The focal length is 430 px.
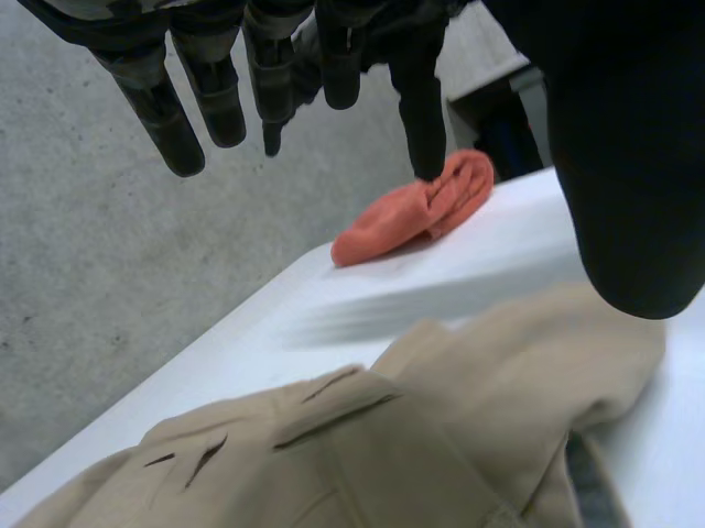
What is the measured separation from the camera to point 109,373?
63.5cm

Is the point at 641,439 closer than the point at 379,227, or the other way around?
the point at 641,439

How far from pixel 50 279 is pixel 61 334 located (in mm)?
79

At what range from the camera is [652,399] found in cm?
20.7

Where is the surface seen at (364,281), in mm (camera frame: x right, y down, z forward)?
(14, 17, 567)

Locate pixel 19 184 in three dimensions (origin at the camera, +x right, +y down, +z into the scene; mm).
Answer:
(-464, -116, 594)

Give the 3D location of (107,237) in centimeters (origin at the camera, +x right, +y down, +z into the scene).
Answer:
(-38.2, -4.8, 66.7)

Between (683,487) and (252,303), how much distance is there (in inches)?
27.09

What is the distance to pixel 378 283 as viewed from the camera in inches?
20.96

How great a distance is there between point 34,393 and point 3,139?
1.149ft

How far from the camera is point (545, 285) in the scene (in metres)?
0.341

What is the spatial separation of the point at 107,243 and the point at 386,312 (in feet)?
1.568

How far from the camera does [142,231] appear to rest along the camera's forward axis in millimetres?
708

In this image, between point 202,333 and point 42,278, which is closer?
point 42,278

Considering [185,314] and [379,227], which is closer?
[379,227]

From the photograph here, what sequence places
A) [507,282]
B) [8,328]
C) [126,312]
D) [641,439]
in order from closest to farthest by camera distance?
[641,439] → [507,282] → [8,328] → [126,312]

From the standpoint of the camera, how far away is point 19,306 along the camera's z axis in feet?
1.870

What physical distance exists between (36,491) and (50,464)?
66 mm

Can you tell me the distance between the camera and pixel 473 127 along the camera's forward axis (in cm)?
177.2

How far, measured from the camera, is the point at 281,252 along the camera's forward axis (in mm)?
916

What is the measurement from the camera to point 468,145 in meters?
1.708

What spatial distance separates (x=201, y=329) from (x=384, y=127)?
83.7 centimetres

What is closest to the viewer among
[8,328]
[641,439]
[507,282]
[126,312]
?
[641,439]
